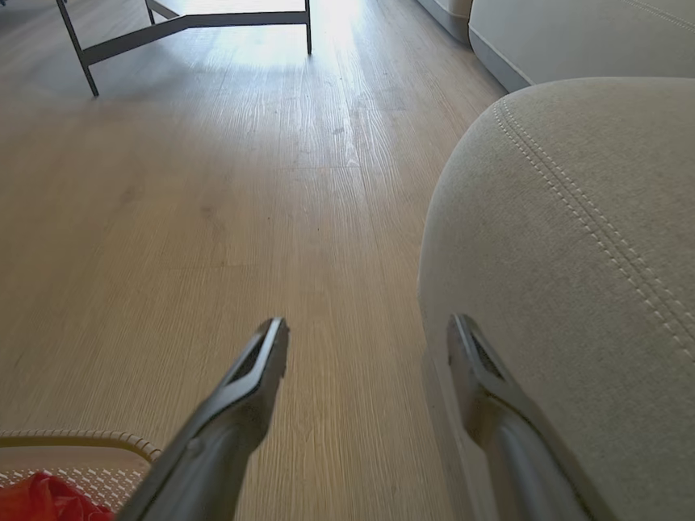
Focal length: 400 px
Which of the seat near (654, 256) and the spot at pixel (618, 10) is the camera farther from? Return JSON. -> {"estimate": "spot at pixel (618, 10)"}
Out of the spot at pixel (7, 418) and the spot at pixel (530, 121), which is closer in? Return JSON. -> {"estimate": "spot at pixel (530, 121)"}
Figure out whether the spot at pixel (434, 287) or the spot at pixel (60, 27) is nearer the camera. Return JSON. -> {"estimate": "spot at pixel (434, 287)"}
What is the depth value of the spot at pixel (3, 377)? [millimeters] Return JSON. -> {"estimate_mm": 509}
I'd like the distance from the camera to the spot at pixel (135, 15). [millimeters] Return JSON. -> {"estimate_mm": 1806}
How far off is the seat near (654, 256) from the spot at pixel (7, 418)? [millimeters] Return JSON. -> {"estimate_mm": 636}
